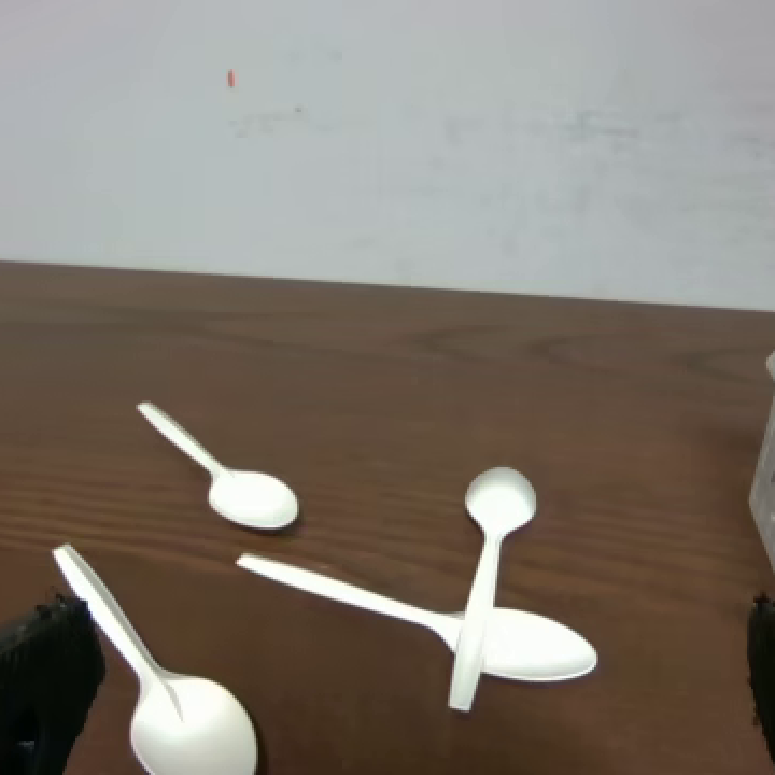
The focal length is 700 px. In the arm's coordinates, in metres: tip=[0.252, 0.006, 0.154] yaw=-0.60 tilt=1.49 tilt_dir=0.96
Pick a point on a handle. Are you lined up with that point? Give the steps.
Handle: pixel (485, 580)
Spot straight below the gripper: below the image
Error right in the image ≈ 0.040 m
Error up in the image ≈ 0.165 m
Image right, in the arm's axes = (cos(yaw), sin(yaw)) = (cos(-0.60), sin(-0.60)) = (0.825, -0.565)
Image up, in the arm's axes = (-sin(yaw), cos(yaw)) = (0.565, 0.825)
Move = error right × image right + error up × image up = 0.040 × (0.825, -0.565) + 0.165 × (0.565, 0.825) = (0.126, 0.114) m
Goal = tip + move = (0.252, 0.006) + (0.126, 0.114) = (0.378, 0.120) m
Distance to move = √(0.126² + 0.114²) = 0.170 m
Lined up (within 0.02 m)? 0.170 ≥ 0.02, so no
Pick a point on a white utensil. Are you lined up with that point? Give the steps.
White utensil: pixel (192, 739)
Spot straight below the gripper: below the image
Error right in the image ≈ -0.071 m
Error up in the image ≈ 0.083 m
Image right, in the arm's axes = (cos(yaw), sin(yaw)) = (cos(-0.60), sin(-0.60)) = (0.825, -0.565)
Image up, in the arm's axes = (-sin(yaw), cos(yaw)) = (0.565, 0.825)
Move = error right × image right + error up × image up = -0.071 × (0.825, -0.565) + 0.083 × (0.565, 0.825) = (-0.012, 0.109) m
Goal = tip + move = (0.252, 0.006) + (-0.012, 0.109) = (0.240, 0.115) m
Distance to move = √((-0.012)² + 0.109²) = 0.110 m
Lined up (within 0.02 m)? 0.110 ≥ 0.02, so no
